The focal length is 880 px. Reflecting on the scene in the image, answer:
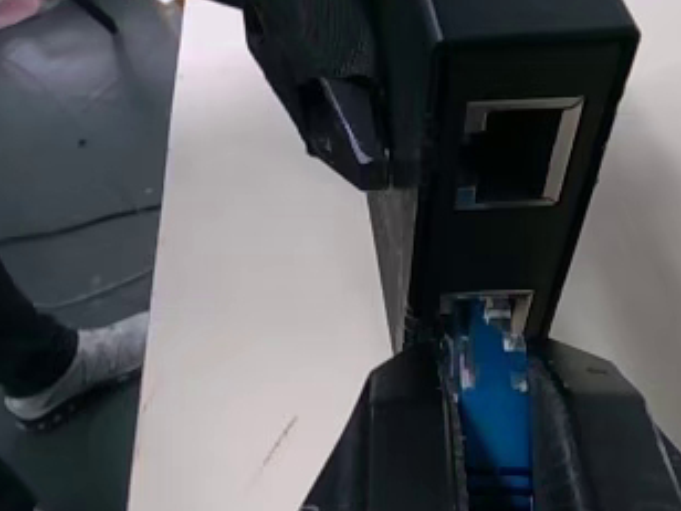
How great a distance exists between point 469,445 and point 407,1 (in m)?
0.044

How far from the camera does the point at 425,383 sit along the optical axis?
81mm

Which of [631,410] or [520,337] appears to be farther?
[520,337]

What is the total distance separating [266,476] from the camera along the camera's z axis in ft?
0.739

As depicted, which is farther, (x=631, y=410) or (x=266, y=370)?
(x=266, y=370)

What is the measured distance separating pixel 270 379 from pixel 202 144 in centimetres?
12.1

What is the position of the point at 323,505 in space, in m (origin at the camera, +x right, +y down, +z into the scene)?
(-0.001, 0.020, 0.070)

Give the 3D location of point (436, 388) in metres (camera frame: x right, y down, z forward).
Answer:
(0.009, 0.012, 0.080)

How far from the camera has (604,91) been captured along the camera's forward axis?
3.01 inches

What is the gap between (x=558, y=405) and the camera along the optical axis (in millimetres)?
76

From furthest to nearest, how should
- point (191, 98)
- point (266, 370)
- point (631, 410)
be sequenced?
point (191, 98) → point (266, 370) → point (631, 410)

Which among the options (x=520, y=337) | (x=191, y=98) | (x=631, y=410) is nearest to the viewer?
(x=631, y=410)

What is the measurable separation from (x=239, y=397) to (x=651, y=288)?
0.116 m

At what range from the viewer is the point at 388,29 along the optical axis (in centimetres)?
9.5

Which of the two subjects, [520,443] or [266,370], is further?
[266,370]

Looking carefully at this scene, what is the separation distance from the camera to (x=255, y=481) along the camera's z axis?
0.740 feet

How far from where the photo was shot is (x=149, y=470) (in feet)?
0.789

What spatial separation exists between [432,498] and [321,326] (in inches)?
7.37

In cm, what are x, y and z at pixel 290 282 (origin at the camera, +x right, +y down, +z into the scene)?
(-1.5, 0.8, 27.1)

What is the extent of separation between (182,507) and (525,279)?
0.161 metres

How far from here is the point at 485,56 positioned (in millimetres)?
74

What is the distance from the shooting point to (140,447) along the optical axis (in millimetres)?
246
